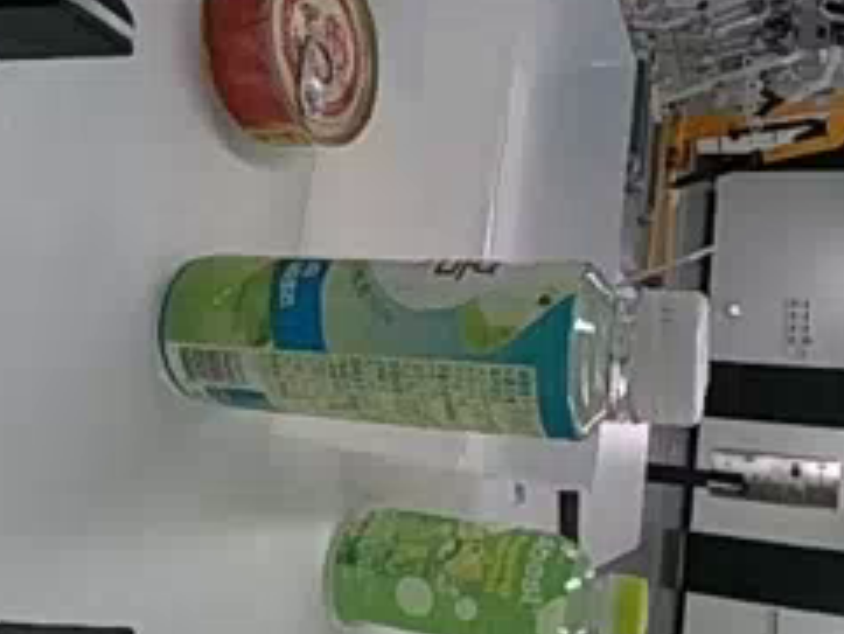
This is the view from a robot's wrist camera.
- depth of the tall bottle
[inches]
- Approximately 9.5 inches.
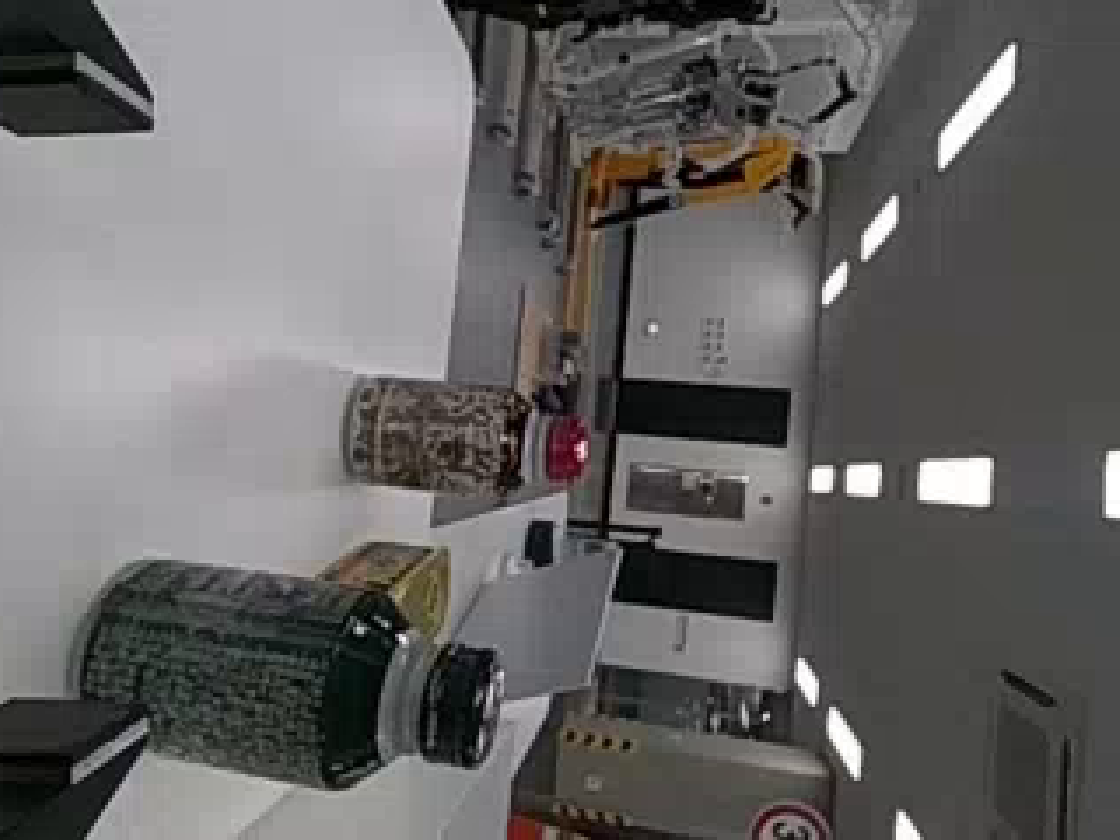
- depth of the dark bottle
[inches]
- Approximately 9.1 inches.
